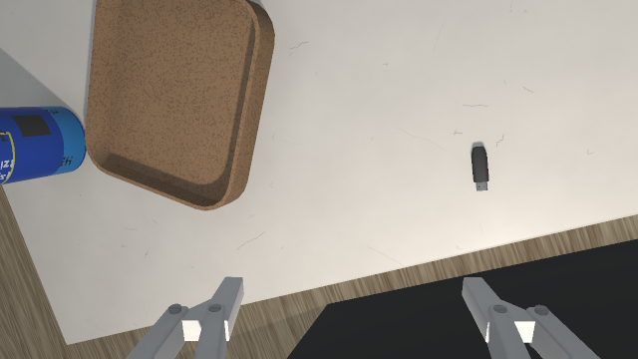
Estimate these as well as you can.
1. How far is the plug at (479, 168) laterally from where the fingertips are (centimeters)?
10.6 cm to the right to line up with the plug at (479, 168).
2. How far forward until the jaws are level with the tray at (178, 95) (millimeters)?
Roughly 259 mm ahead of the tips.
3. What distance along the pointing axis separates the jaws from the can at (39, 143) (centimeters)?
Approx. 24.2 cm.
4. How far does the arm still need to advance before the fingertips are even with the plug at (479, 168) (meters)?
0.158 m forward.
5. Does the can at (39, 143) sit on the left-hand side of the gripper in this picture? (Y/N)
Y
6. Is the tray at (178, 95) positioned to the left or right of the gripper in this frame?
Left, that's it.
